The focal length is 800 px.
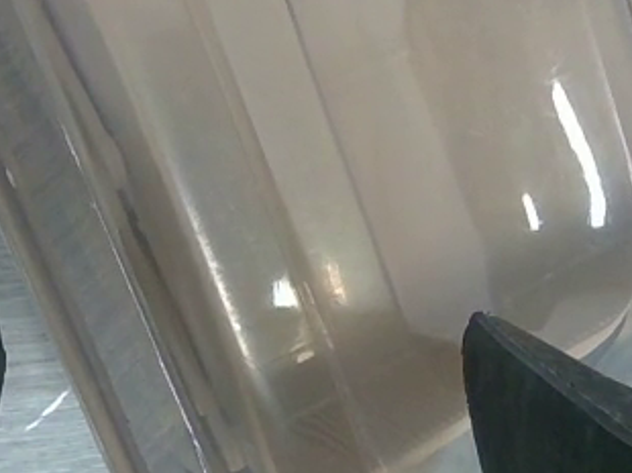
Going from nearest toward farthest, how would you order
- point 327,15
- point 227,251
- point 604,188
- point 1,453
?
point 227,251, point 327,15, point 604,188, point 1,453

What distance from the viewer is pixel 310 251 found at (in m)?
0.151

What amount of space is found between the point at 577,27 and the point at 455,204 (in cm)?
5.0

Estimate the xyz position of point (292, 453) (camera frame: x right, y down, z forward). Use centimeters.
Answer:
(-0.4, 3.8, 14.1)

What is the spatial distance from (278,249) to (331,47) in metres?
0.043

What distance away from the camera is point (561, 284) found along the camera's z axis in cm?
18.0

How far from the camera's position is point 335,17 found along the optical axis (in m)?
0.161

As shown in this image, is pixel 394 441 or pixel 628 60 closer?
pixel 394 441

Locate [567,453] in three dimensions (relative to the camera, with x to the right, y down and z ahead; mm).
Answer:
(32, 28, 105)

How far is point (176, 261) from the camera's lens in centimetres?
13.8

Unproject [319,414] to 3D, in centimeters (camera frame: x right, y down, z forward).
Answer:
(0.0, 3.2, 14.5)

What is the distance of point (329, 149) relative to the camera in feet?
0.515

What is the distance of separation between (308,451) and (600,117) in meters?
0.100

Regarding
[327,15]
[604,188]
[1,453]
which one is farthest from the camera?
[1,453]

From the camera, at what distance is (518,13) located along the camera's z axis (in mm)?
179

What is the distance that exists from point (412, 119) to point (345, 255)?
0.033 metres

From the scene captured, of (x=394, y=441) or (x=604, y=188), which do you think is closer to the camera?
(x=394, y=441)

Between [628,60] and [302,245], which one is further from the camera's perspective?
[628,60]

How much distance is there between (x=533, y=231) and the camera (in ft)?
0.584

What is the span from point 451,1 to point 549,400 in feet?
0.315

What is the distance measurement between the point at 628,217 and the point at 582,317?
0.026 meters

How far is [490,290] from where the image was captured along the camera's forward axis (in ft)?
0.565

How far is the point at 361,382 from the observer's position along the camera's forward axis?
15.2 centimetres
